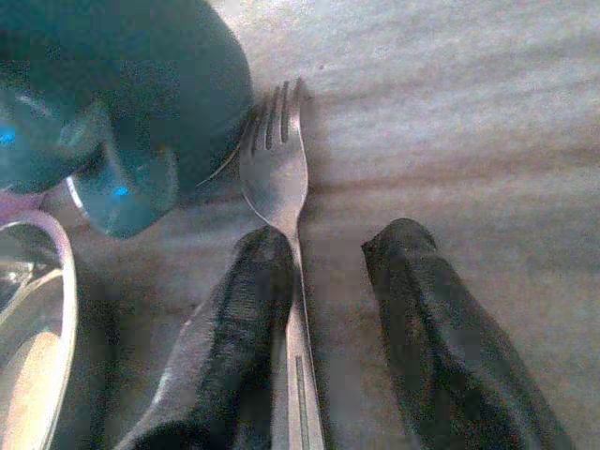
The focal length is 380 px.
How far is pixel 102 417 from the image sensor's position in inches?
4.48

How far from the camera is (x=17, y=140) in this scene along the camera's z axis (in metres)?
0.069

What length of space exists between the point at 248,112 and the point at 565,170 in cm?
9.8

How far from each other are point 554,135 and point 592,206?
0.76 inches

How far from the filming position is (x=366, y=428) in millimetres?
83

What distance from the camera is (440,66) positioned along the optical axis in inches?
4.31

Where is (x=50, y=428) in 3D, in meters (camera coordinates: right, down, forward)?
(-0.061, 0.051, 0.092)

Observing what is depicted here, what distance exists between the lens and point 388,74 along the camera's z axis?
117 millimetres

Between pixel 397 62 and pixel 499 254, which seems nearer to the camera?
pixel 499 254

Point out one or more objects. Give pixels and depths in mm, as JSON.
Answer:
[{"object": "fork", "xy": [271, 159], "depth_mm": 124}]

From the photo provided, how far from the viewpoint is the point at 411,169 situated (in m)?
0.102

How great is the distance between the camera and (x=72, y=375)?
0.100m

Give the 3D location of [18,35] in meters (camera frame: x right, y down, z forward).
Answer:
(-0.055, -0.036, 0.073)

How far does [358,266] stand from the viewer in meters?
0.099

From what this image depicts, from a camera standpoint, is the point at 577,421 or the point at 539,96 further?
the point at 539,96

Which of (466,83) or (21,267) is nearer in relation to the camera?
(466,83)

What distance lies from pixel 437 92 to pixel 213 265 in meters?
0.086

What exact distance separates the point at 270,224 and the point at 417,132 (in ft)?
0.167
